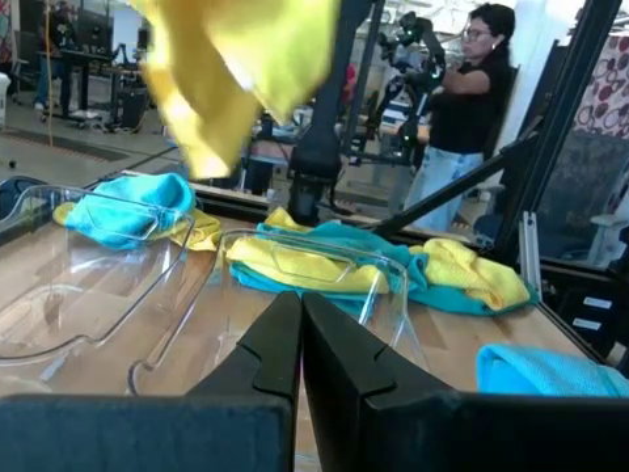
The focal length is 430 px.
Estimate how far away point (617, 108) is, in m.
2.399
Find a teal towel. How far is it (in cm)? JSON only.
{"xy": [118, 223], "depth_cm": 55.1}
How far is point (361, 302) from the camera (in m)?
0.505
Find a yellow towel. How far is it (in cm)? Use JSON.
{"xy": [490, 282], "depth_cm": 56.5}
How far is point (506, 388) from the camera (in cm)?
34.3
